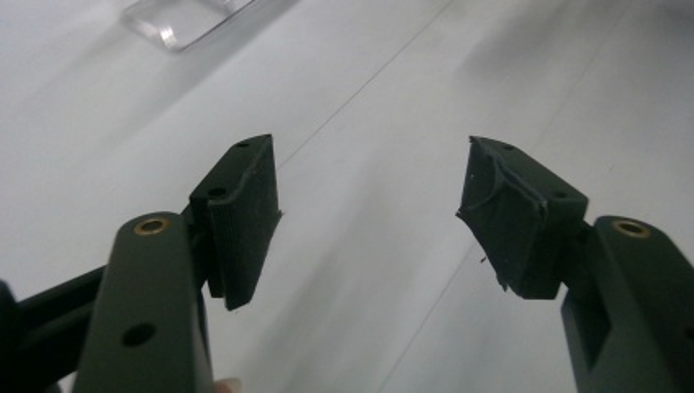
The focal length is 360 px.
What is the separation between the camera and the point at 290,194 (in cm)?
16.4

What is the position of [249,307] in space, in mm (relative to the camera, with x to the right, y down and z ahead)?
(-39, 44, 141)

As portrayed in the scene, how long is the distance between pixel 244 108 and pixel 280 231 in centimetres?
7.3

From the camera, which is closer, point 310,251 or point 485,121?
point 310,251

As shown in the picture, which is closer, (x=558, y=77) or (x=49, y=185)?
(x=49, y=185)

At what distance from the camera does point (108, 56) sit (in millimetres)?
203

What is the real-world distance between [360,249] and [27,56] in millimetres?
221

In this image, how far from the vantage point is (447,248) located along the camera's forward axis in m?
0.153

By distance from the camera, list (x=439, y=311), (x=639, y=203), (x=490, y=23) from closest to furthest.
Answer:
1. (x=439, y=311)
2. (x=639, y=203)
3. (x=490, y=23)

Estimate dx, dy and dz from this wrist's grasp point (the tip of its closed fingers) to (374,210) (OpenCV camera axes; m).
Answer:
(0.007, 0.011, 0.053)

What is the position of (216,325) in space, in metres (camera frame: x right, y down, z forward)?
(-0.051, 0.050, 0.137)

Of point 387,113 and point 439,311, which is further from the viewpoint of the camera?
point 387,113

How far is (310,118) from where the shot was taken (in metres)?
0.183

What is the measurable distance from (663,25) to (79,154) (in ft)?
1.122

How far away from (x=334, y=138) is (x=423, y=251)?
0.070 metres

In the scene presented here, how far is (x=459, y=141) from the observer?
178 mm

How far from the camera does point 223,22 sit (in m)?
0.216

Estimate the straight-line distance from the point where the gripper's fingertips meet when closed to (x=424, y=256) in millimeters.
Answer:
60

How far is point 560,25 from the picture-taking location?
218mm

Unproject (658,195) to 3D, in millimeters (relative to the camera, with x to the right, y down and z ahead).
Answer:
(146, -1, 165)

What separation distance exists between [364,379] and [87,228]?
13.4cm

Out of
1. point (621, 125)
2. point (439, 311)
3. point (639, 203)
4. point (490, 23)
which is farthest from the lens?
point (490, 23)

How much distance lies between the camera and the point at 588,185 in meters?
0.167

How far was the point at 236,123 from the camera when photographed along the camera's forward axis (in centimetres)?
18.1

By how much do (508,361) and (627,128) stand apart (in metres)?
0.139

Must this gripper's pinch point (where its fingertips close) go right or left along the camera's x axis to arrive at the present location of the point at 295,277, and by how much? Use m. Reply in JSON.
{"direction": "left", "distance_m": 0.026}

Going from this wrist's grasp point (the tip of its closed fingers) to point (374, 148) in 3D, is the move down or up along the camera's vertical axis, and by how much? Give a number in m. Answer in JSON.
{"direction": "up", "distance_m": 0.019}
